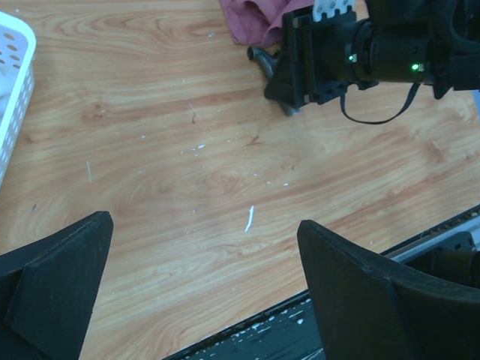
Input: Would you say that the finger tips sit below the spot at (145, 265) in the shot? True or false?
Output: False.
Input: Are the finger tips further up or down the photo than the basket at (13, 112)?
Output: Down.
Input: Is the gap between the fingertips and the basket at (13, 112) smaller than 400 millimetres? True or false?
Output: True.
